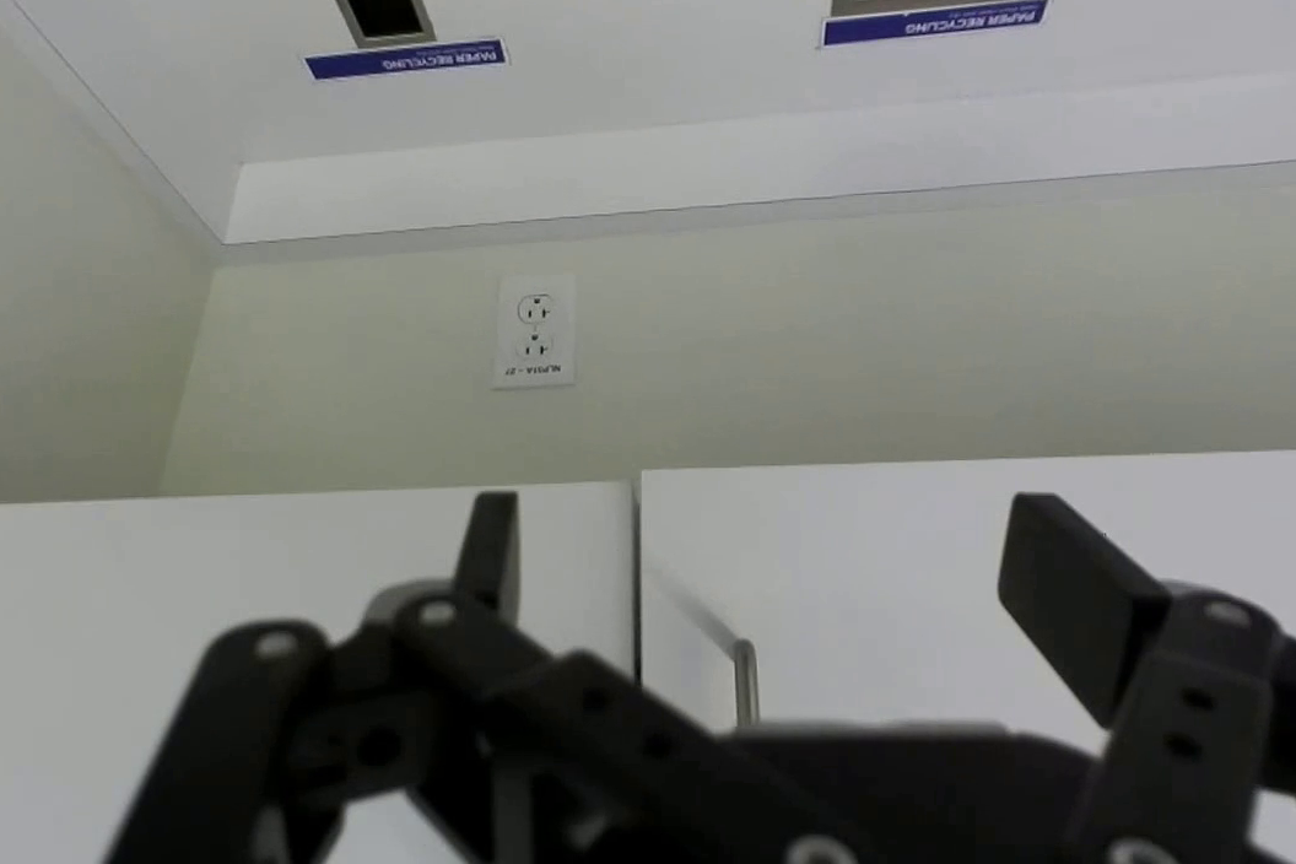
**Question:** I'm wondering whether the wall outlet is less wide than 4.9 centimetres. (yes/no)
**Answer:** no

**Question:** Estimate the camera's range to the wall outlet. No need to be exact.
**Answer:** approx. 82 centimetres

